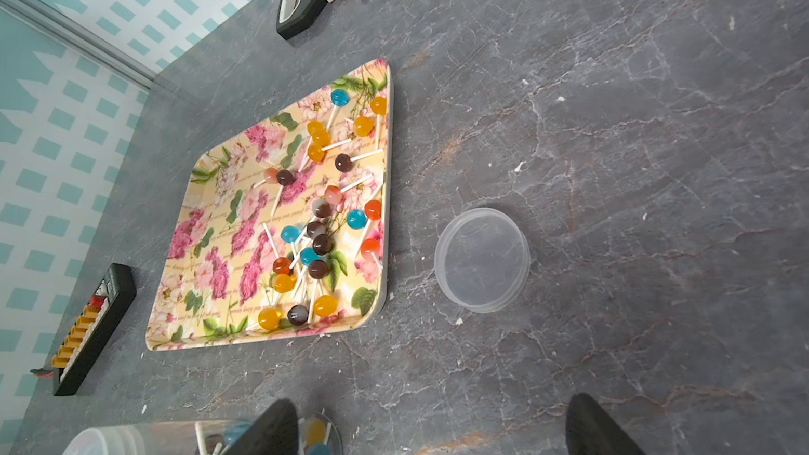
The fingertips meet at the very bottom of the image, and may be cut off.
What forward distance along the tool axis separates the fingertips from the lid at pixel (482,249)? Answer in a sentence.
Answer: The along-axis distance from the fingertips to the lid at pixel (482,249) works out to 11.6 cm.
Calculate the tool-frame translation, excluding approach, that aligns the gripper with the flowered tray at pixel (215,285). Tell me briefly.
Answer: It's 20.8 cm left and 11.0 cm down.
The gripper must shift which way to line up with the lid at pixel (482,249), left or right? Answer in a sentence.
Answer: To center on the lid at pixel (482,249), the arm must translate right.
